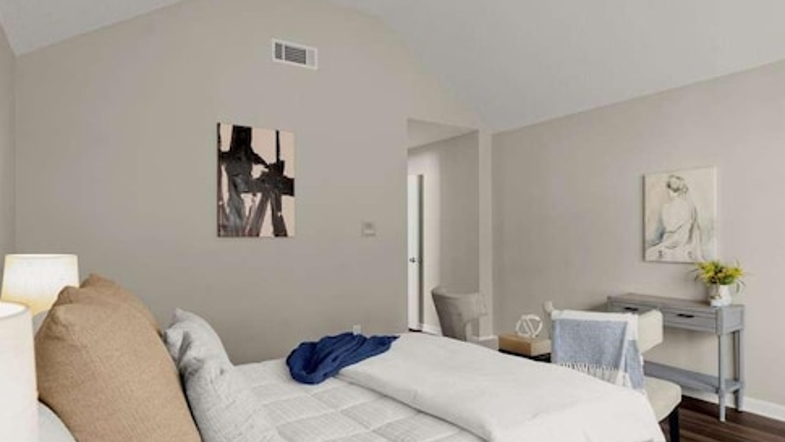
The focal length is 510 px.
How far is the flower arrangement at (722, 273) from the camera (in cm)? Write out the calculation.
Opposite edges: (695, 273), (744, 273)
Actual span: about 34.0 cm
Apparent span = 744 - 695 = 49 px
Depth = focal length * actual span / apparent span = 510 * 34.0 / 49 = 353.9 cm
